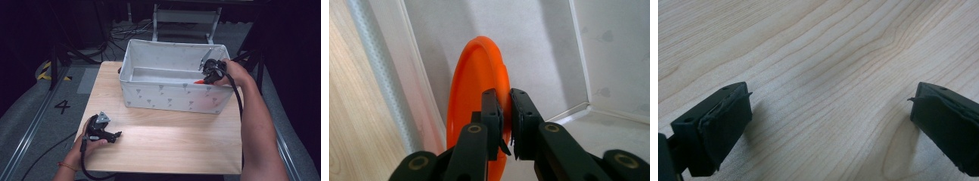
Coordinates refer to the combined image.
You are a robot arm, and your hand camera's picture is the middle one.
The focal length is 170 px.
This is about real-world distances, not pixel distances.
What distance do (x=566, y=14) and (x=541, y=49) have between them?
7.7cm

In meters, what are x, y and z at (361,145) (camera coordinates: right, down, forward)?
(-0.176, 0.077, 0.225)

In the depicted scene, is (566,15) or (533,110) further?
(566,15)

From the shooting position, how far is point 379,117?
22.8cm

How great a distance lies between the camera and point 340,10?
207 millimetres

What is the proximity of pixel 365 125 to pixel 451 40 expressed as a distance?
0.552 feet

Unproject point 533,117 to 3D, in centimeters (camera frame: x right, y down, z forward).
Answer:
(2.1, 1.2, 7.6)

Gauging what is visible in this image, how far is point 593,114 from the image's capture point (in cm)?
29.7

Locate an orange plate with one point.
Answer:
(475, 91)

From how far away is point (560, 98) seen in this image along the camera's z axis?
11.70 inches

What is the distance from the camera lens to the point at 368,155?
228 mm

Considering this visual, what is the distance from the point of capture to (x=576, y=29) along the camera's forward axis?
11.44 inches

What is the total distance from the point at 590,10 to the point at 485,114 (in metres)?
0.285

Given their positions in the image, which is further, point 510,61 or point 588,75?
point 588,75

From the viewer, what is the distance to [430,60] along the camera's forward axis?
0.782ft

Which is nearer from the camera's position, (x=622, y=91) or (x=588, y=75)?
(x=622, y=91)

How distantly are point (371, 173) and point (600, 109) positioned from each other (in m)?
0.382

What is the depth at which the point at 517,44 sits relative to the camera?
26.8 centimetres
